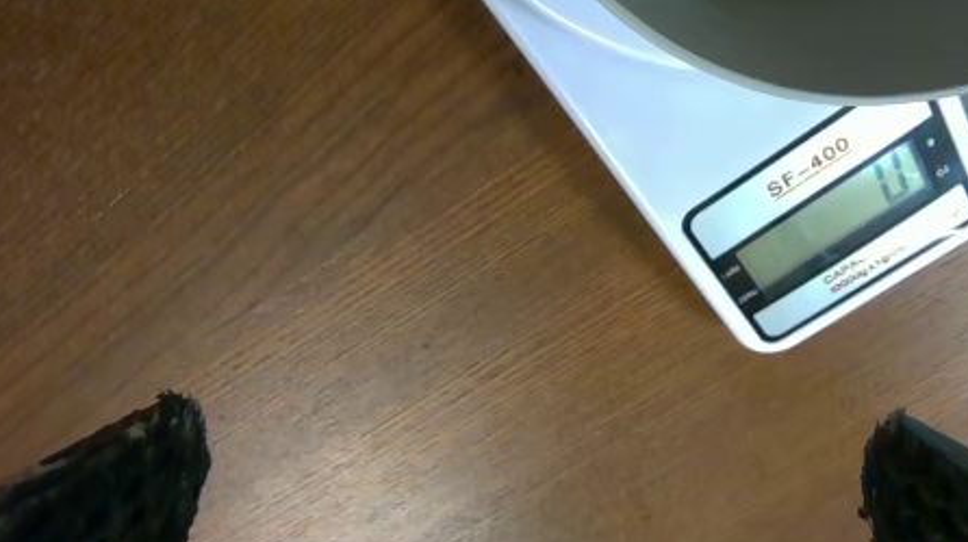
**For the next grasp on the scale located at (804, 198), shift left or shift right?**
right

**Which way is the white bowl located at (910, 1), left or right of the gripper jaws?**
right

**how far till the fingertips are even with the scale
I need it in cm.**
~9.1cm

